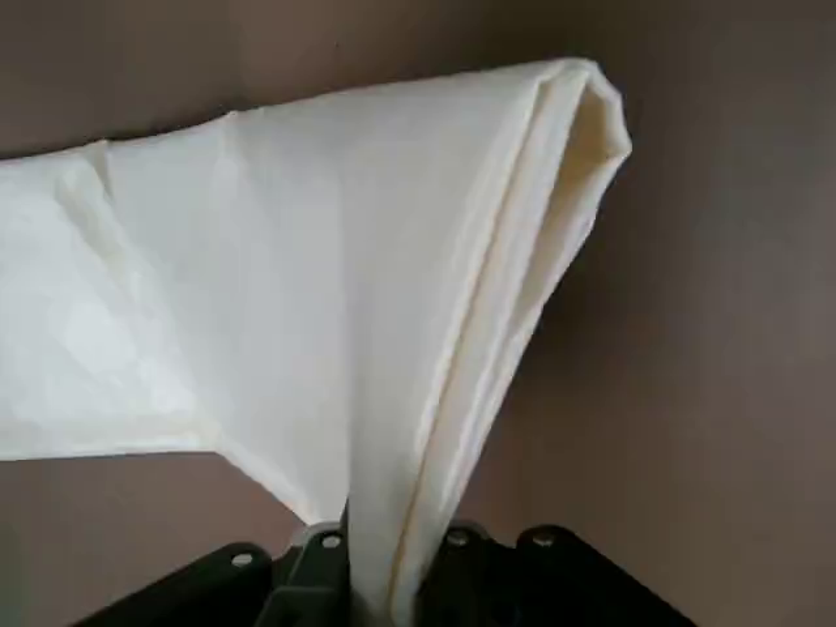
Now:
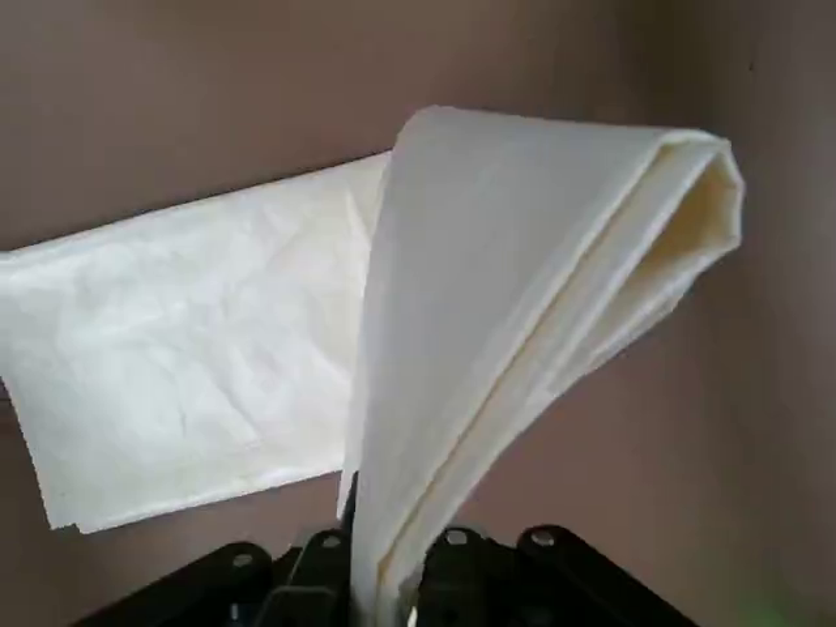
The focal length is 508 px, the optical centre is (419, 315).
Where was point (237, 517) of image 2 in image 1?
[25, 472]
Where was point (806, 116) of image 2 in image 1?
[691, 208]
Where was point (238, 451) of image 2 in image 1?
[16, 420]
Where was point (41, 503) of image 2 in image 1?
out of view
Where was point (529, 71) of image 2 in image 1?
[327, 81]
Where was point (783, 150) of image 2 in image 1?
[649, 245]
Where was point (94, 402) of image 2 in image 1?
out of view
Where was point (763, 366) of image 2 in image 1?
[570, 474]
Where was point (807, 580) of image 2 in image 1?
out of view
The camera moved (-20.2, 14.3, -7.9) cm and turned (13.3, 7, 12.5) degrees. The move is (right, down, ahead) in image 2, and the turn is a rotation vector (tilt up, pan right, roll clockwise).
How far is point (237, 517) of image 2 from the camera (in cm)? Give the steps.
Match in image 1: (25, 472)
Lens distortion: small
Corrected for the turn = (25, 472) rotated by (-13.3, -7, -12.5) degrees = (-82, 760)
Shift in x = -82 - 237 = -319 px
Pixels from centre = -82 - 419 = -501 px
Depth = (focal length * move right - pixels from centre * move ahead) / shift = (508 * (-20.2) - (-501) * (-7.9)) / (-319) = (-10261.6 - 3957.9) / (-319) = -14219.5 / (-319) = 44.6 cm
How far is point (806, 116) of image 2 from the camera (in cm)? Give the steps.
Match in image 1: (691, 208)
Lens distortion: small
Corrected for the turn = (691, 208) rotated by (-13.3, -7, -12.5) degrees = (594, 284)
Shift in x = 594 - 806 = -212 px
Pixels from centre = 594 - 419 = 175 px
Depth = (focal length * move right - pixels from centre * move ahead) / shift = (508 * (-20.2) - 175 * (-7.9)) / (-212) = (-10261.6 - (-1382.5)) / (-212) = -8879.1 / (-212) = 41.9 cm
